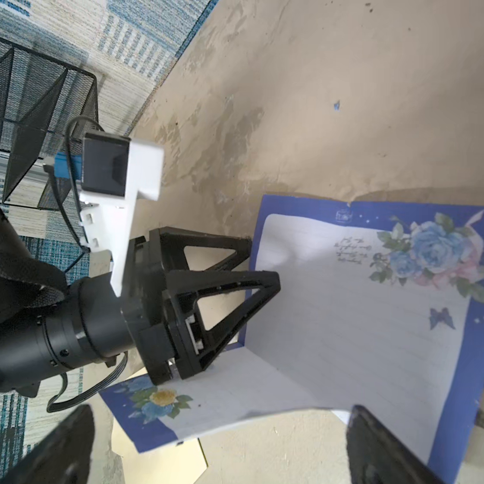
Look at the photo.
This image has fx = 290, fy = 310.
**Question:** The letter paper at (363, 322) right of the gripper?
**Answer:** yes

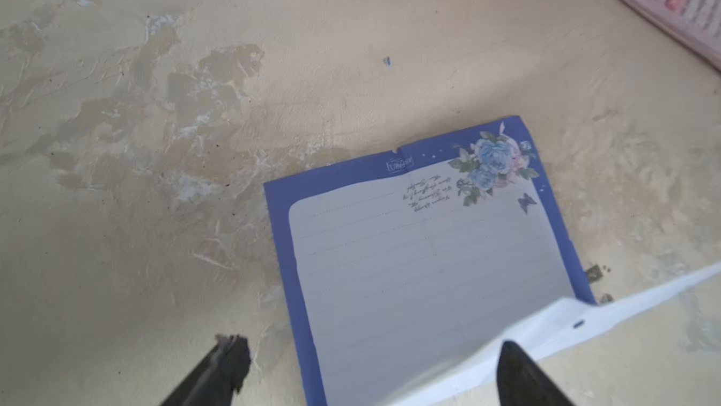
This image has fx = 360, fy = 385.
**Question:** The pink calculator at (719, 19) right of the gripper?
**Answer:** yes

